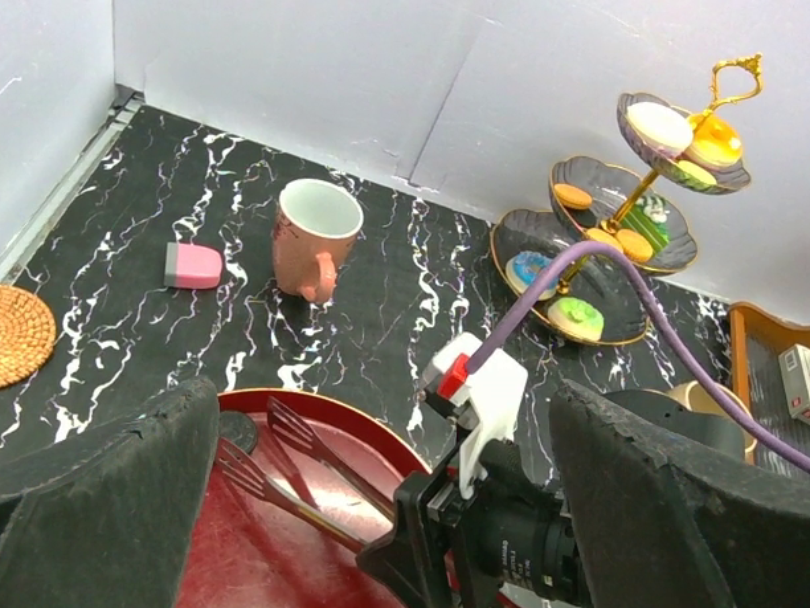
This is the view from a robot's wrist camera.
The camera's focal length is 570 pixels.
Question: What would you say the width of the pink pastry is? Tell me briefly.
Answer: About 2.1 inches.

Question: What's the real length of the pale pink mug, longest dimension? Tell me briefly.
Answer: Around 4.6 inches long.

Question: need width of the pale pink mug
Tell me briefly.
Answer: Around 3.0 inches, I'd say.

